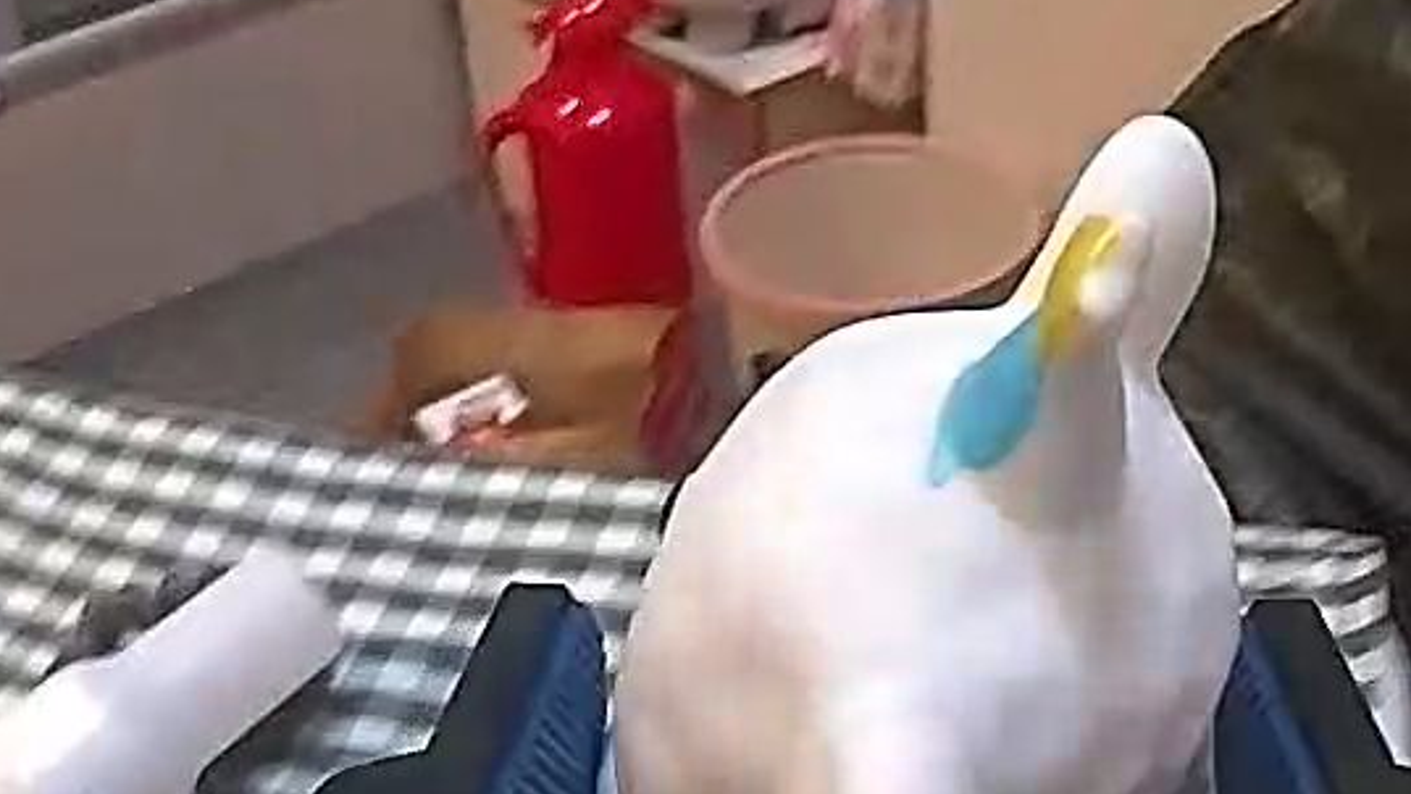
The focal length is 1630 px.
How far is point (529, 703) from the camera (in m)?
0.101
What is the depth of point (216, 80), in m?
1.419
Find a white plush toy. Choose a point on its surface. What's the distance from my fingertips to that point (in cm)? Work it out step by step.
Where the fingertips would meet: pixel (924, 658), depth ≈ 12.9 cm
White plush toy: pixel (934, 632), depth ≈ 9.4 cm
Ahead = object depth − fingertip depth = 9.4 − 12.9 = -3.5 cm
Right of the fingertips ≈ 0.0 cm
Down from the fingertips ≈ -1.2 cm
Straight-line distance = √(ahead² + right² + down²) = √((-3.5)² + 0.0² + (-1.2)²) = 3.7 cm
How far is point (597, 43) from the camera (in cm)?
113.8
